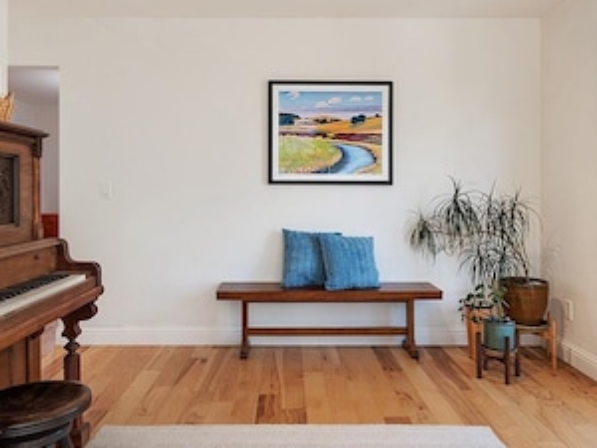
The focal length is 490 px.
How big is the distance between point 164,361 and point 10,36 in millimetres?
2625

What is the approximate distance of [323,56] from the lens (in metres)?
3.61

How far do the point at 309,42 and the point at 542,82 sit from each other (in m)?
1.76

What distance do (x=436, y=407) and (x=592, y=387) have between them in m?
1.02

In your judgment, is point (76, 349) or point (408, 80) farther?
point (408, 80)

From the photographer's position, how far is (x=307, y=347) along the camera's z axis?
367cm

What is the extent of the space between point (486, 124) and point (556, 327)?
60.4 inches

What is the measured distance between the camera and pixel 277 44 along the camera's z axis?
361 centimetres

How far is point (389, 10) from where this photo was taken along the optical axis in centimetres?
341

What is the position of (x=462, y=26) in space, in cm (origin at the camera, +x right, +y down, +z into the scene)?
(124, -148, 355)

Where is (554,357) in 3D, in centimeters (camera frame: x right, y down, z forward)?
(167, 86, 313)

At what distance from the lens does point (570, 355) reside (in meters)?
3.22

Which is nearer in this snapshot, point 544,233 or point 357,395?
point 357,395

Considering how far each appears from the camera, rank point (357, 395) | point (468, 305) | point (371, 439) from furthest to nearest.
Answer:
1. point (468, 305)
2. point (357, 395)
3. point (371, 439)

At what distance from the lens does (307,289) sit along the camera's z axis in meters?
3.44

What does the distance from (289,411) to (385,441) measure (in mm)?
560

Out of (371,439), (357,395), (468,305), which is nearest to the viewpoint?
(371,439)

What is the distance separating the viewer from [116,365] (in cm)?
336

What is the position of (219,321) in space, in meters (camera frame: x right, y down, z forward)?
(-0.56, 0.71, 3.73)

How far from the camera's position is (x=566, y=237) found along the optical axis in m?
3.27

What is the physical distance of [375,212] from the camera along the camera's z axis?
366 cm

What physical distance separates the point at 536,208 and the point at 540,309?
32.0 inches

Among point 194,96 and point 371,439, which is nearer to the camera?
point 371,439
